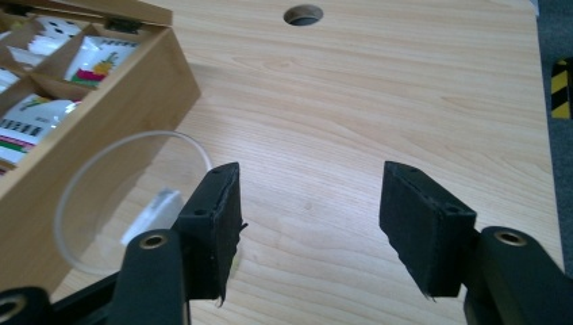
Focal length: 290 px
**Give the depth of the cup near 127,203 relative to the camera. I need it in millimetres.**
236 millimetres.

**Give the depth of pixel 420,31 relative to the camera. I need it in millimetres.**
324 millimetres.

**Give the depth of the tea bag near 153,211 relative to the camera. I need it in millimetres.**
164 millimetres.

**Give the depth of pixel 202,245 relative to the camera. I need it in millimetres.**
70 millimetres.

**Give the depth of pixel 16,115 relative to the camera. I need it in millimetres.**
205 millimetres.

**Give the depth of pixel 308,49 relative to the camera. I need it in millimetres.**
326 millimetres.

